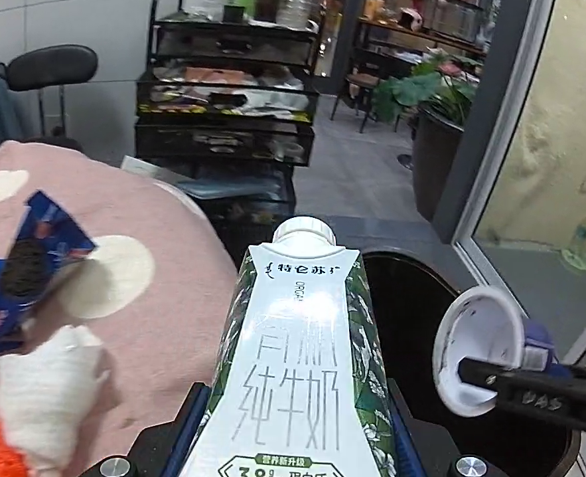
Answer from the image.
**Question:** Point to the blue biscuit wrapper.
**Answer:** (x=26, y=274)

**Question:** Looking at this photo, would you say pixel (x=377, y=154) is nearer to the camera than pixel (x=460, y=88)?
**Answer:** No

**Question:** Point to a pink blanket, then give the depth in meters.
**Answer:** (x=134, y=186), 0.34 m

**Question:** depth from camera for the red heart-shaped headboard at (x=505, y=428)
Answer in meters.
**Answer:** Red heart-shaped headboard not found

